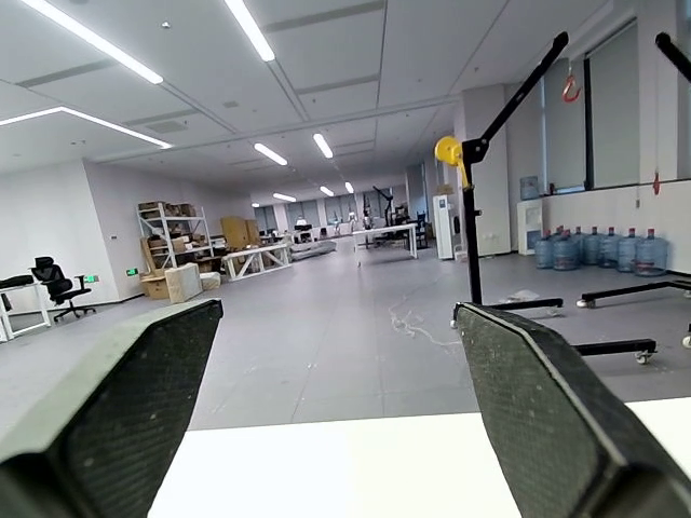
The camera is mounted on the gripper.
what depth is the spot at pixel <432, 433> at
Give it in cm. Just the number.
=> 39.4
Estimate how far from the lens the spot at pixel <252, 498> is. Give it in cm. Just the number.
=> 33.9
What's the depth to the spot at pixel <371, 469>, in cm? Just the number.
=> 35.3
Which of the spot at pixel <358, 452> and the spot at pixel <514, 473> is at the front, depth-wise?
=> spot at pixel <514, 473>
